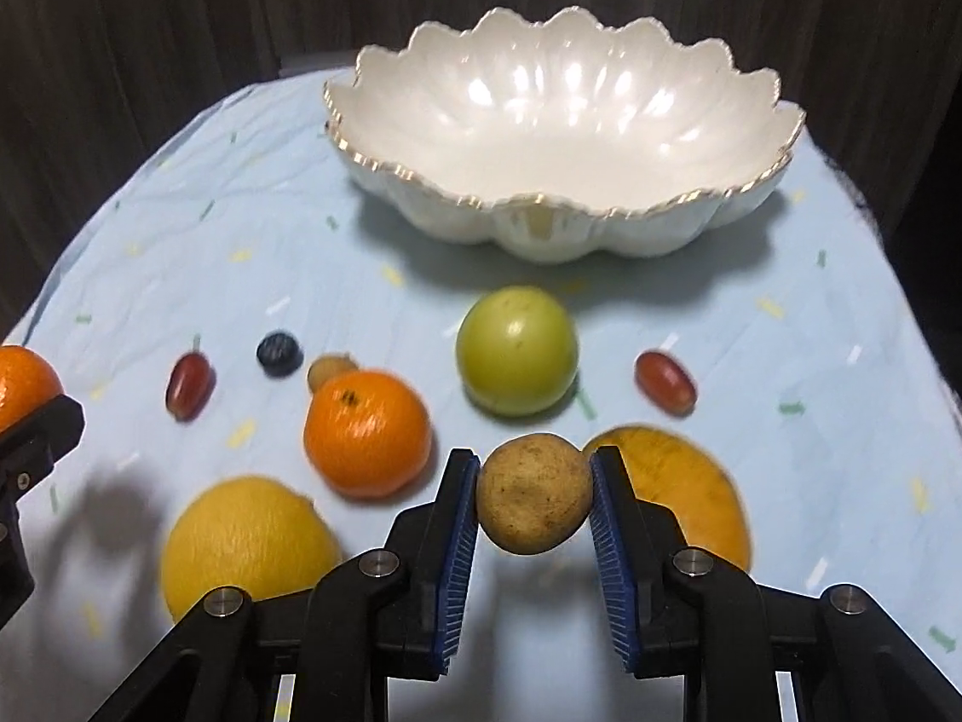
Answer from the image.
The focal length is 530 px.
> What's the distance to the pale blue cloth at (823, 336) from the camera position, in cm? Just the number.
23.1
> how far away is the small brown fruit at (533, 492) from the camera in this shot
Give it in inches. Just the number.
3.8
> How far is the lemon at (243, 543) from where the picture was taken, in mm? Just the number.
120
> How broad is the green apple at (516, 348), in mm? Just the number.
47
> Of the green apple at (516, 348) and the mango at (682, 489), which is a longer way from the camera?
green apple
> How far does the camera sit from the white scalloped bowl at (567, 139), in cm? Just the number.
35.8
